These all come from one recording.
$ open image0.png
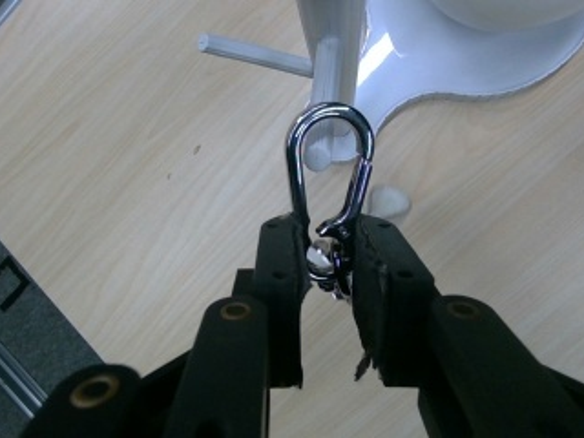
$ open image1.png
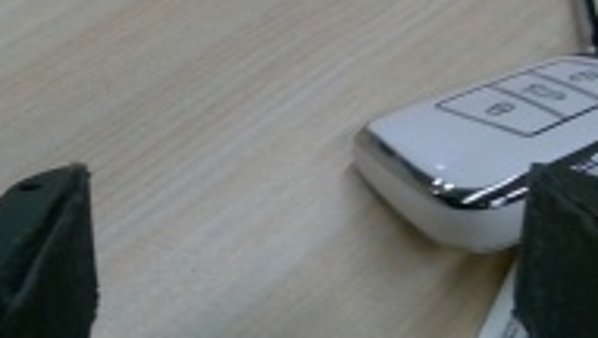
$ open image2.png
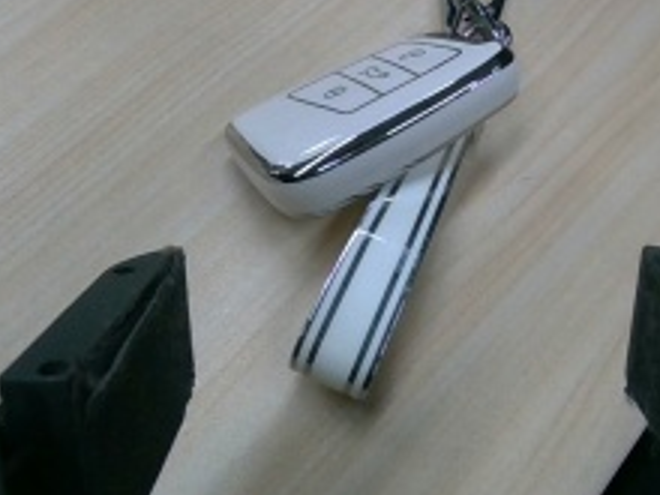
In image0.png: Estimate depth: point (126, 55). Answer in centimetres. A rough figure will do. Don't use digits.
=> thirty-three centimetres
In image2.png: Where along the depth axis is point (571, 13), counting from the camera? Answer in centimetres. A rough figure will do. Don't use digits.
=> nineteen centimetres
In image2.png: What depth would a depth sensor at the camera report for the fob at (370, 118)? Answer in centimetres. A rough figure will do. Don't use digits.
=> fourteen centimetres
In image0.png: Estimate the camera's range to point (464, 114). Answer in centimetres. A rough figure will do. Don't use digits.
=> thirty centimetres
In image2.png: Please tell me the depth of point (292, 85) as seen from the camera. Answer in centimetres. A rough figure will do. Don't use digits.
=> eighteen centimetres
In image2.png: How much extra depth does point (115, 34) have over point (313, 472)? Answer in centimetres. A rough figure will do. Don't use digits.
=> five centimetres
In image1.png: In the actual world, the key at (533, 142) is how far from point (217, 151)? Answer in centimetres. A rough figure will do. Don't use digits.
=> six centimetres
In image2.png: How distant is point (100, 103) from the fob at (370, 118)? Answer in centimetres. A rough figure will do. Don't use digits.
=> eight centimetres
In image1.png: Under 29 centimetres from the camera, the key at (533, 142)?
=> yes
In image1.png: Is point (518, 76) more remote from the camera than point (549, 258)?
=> yes
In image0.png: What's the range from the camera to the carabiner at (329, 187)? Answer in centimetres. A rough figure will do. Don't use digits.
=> thirty-two centimetres
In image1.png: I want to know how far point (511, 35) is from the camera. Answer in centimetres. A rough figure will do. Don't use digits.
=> eighteen centimetres
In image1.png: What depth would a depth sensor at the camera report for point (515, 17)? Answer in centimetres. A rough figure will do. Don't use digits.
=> eighteen centimetres
